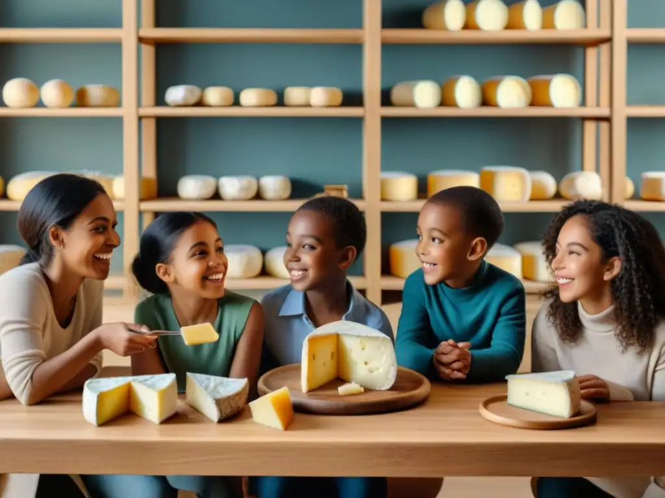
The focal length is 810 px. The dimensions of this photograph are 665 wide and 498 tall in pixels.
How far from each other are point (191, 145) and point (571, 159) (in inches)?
72.1

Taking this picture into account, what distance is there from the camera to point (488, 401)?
4.36 ft

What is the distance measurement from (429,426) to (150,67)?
2955 mm

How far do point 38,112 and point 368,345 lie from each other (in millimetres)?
2639

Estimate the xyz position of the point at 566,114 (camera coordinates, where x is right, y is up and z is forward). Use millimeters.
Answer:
(1030, 593, 3545)

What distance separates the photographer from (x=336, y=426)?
48.2 inches

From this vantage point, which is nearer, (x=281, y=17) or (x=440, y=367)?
(x=440, y=367)

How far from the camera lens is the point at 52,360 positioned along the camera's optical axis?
1375 mm

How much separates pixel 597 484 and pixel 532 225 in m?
2.55

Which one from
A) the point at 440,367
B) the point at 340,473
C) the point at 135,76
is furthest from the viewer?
the point at 135,76

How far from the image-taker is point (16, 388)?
52.9 inches

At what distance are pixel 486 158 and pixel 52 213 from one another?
273 cm

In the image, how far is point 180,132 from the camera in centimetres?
388

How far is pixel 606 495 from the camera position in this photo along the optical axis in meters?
1.52

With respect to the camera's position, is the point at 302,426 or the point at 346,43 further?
the point at 346,43

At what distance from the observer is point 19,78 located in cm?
377

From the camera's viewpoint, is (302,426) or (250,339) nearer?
(302,426)

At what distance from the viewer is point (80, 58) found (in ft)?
12.6

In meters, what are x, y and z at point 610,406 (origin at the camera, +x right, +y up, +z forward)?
(0.47, -0.27, 1.37)

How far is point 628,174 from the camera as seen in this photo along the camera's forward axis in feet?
12.8

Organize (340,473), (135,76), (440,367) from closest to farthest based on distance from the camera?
(340,473) → (440,367) → (135,76)

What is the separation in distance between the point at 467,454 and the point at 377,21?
8.84ft

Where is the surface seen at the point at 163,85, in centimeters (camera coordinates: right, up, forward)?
(-81, 78, 385)
